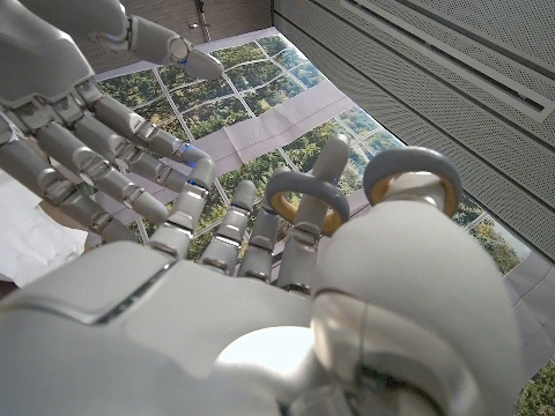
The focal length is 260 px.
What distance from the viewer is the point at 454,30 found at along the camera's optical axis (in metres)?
1.13

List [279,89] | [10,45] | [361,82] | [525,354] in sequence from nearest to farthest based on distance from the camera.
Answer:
1. [10,45]
2. [525,354]
3. [279,89]
4. [361,82]

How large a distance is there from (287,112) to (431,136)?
3.371 feet

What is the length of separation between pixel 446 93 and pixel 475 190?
49.3cm

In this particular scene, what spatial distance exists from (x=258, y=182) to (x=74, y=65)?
49.3 centimetres

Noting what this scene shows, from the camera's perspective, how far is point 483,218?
0.58 meters

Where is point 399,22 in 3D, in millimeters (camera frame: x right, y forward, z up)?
(634, 1319, 884)

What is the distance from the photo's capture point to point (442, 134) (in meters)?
1.35

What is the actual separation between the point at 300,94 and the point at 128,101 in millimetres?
562

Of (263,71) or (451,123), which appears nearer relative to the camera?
(263,71)

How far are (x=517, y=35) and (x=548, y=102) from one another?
0.27 meters

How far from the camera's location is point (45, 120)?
0.19m

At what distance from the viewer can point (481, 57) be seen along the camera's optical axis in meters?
1.08

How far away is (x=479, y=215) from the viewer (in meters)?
0.59

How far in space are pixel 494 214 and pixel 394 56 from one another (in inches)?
37.45

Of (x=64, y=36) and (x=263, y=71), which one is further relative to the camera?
(x=263, y=71)

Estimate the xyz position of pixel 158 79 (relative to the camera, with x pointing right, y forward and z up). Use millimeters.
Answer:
(-407, 935, 412)

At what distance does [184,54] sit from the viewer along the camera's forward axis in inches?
7.76

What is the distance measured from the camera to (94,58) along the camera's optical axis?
1642mm

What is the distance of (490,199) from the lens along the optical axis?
1.26m

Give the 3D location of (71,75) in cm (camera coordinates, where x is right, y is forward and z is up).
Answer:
(-14.5, 19.4, 8.6)

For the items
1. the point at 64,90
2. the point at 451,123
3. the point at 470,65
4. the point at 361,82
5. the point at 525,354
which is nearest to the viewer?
the point at 64,90

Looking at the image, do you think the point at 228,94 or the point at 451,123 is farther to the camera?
the point at 451,123
